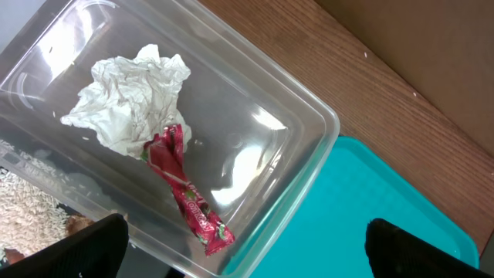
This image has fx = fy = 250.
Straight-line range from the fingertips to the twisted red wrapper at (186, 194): 152mm.
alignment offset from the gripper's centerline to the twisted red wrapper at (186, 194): 57mm left and 77mm down.
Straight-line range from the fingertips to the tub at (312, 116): 171mm.
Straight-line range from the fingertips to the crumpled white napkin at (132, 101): 210mm.
